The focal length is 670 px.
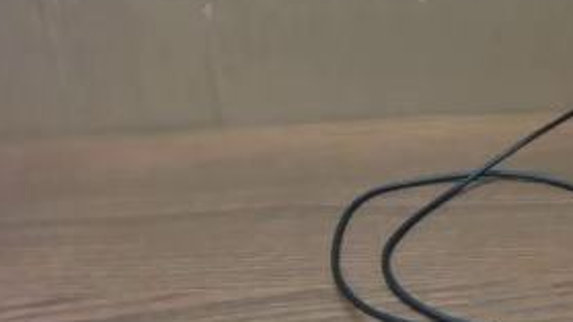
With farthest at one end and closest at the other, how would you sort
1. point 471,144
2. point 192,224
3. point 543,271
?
point 471,144 → point 192,224 → point 543,271

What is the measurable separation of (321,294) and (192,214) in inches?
5.88

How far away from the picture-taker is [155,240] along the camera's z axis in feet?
1.606

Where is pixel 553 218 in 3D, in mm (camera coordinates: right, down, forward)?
(185, 40, 438)

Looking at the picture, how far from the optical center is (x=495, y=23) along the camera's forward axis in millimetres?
575

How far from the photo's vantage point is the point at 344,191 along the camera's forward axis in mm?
513

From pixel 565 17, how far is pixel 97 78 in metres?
0.439

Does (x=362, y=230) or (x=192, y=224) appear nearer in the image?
(x=362, y=230)

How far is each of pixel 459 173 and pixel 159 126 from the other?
0.309m

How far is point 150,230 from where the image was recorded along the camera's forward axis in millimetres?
505

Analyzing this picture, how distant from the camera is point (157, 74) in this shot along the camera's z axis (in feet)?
2.155

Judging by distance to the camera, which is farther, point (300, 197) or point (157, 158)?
point (157, 158)

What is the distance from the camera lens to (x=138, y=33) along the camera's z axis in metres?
0.641

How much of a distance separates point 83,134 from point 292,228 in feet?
0.969

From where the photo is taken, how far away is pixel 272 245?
463mm

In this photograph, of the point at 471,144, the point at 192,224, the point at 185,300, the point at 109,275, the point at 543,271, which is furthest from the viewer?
the point at 471,144

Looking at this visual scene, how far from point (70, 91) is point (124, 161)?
0.109 m

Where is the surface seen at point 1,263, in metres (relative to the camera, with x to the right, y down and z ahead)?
(-0.187, 0.068, 0.493)

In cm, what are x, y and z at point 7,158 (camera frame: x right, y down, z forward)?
(-24.6, -0.3, 65.7)

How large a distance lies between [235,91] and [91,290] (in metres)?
0.261

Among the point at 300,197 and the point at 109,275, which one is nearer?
the point at 109,275

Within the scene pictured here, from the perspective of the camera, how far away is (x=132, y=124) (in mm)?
685

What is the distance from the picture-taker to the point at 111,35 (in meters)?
0.647
